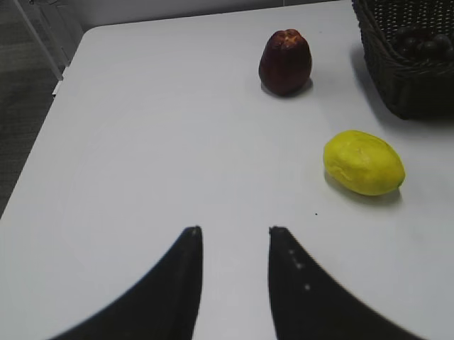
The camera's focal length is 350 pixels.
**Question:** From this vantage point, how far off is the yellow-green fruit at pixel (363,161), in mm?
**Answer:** Somewhere near 332 millimetres.

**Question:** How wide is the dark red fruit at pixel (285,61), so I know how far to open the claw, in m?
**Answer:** Around 0.066 metres across.

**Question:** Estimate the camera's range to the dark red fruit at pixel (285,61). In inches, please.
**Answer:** Looks like 17.1 inches.

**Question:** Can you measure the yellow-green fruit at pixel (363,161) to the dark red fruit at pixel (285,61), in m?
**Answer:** Close to 0.169 metres.

